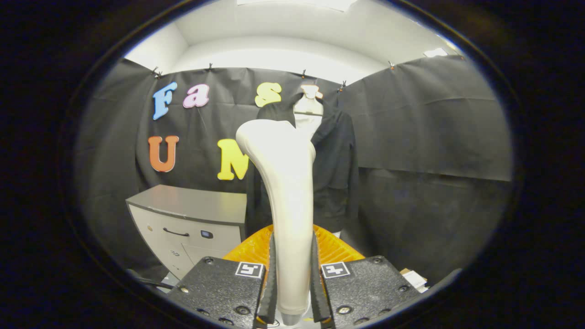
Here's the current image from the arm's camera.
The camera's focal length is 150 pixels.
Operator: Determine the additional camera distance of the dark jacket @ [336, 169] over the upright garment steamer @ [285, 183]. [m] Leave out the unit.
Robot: 0.460
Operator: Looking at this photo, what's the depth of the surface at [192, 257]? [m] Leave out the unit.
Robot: 0.362
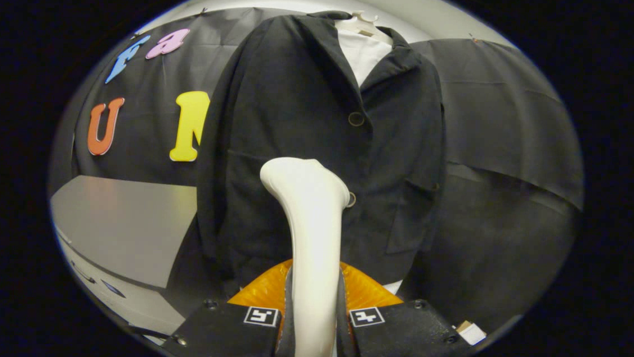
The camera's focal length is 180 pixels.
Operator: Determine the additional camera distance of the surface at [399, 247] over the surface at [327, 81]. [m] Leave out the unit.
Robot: 0.061
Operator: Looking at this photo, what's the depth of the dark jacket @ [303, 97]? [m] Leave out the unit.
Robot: 0.217
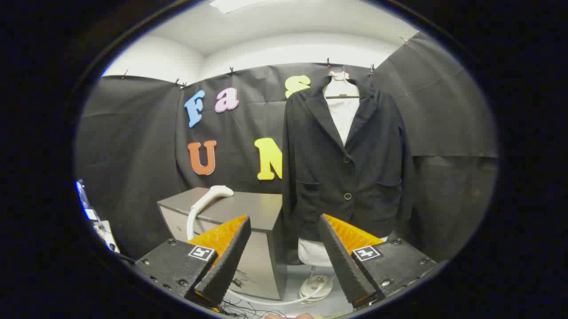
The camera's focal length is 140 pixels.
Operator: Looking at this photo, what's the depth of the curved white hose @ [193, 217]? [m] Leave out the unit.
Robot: 0.373
